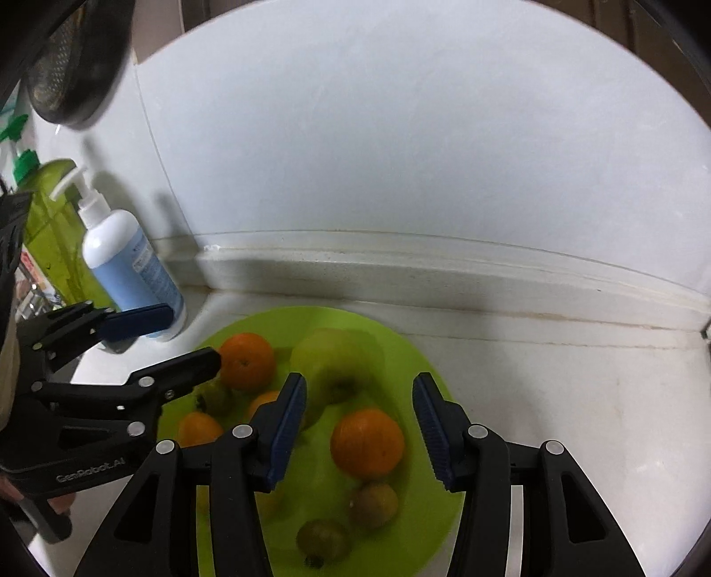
How far from the camera would you say the large green apple near 333,369 is? In mm, please. Reply in plain English. Seen from the camera, the large green apple near 333,369 lies at a depth of 156 mm.
Where along the depth axis is the desk near 578,400, counting from the camera? In mm, please. Reply in plain English. The desk near 578,400 has a depth from the camera of 158 mm.
Report the depth value at the spot at pixel 452,101. In mm, please. Reply in plain English. The range from the camera to the spot at pixel 452,101 is 119 mm.
What's the distance between the desk near 578,400 and the large green apple near 333,369? In mm, please. Reply in plain English. The direct distance between the desk near 578,400 and the large green apple near 333,369 works out to 195 mm.
